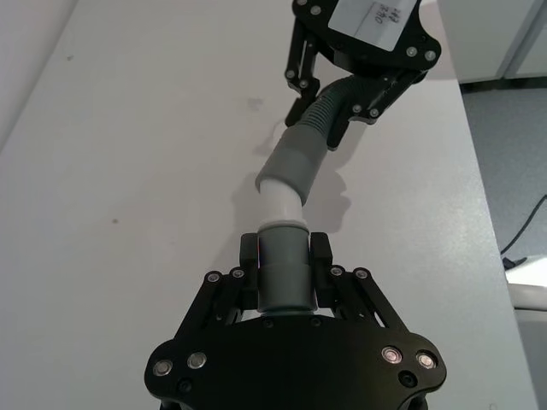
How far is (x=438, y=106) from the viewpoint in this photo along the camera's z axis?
374 mm

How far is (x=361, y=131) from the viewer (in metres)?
0.351

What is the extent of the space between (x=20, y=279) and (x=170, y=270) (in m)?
0.115

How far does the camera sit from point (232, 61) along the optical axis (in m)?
0.426

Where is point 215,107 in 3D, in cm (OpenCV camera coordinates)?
(-6.3, -11.1, 37.5)

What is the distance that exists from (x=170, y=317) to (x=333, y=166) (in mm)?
196

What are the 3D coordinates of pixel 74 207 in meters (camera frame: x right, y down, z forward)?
(-0.176, 0.001, 0.296)

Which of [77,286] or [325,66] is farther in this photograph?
[325,66]

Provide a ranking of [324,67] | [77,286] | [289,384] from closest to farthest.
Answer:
[289,384] → [77,286] → [324,67]

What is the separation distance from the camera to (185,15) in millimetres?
494

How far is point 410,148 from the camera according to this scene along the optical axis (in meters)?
0.338

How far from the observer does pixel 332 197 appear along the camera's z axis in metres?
0.302

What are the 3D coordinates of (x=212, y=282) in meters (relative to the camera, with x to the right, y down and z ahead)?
(-0.026, 0.033, 0.144)

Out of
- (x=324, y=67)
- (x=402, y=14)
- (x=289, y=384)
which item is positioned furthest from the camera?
(x=324, y=67)

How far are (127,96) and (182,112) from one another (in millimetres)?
74

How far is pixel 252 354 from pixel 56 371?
0.632 feet

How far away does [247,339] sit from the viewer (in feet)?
0.351

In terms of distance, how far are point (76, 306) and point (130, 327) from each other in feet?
0.152

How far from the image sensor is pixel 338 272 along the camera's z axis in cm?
14.9

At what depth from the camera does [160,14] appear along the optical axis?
1.631 ft

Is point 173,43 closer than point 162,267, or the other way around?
point 162,267

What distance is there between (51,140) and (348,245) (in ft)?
1.034

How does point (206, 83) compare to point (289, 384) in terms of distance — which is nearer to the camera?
point (289, 384)
